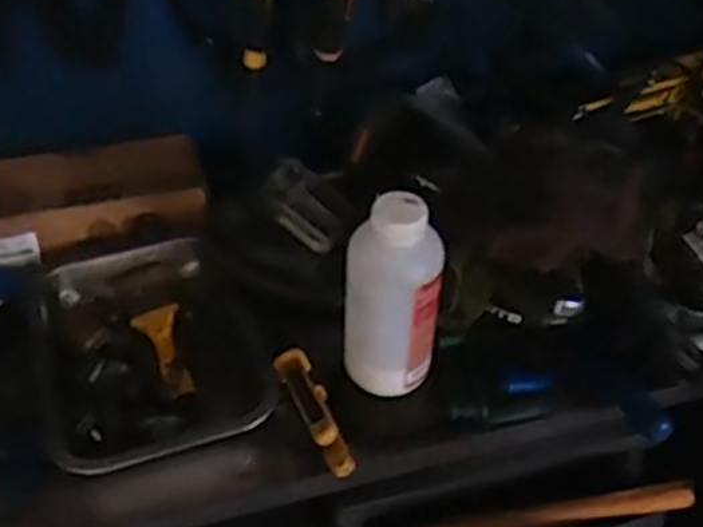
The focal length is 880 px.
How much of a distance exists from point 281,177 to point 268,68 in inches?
4.26

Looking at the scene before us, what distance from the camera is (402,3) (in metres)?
0.923

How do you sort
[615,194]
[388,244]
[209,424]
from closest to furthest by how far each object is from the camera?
[388,244] < [209,424] < [615,194]

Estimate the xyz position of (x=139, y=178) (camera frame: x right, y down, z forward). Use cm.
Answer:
(-21.3, -8.6, 90.4)

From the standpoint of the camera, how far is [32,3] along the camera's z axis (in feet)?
2.614

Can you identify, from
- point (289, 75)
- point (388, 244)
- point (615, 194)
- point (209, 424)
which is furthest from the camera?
point (289, 75)

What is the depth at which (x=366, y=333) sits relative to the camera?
686 millimetres

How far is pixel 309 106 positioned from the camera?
36.55 inches

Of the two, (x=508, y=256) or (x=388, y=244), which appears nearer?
(x=388, y=244)

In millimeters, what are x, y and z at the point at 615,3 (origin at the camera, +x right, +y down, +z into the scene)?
(288, -284, 958)

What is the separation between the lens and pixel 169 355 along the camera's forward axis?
0.803 m

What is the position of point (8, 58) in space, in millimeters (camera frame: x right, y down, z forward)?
(-313, -188, 827)

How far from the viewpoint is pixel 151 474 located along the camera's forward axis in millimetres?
698

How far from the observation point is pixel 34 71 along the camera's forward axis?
840 millimetres

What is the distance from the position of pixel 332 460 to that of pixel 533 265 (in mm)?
244

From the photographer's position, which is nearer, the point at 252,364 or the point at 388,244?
the point at 388,244

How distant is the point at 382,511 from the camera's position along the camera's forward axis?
0.807 metres

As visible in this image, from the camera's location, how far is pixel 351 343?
71.5 cm

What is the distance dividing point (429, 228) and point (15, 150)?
0.454 meters

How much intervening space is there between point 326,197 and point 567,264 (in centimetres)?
26.5

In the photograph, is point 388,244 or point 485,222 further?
point 485,222

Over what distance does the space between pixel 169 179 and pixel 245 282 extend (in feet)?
0.490

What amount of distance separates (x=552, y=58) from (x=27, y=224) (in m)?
0.583
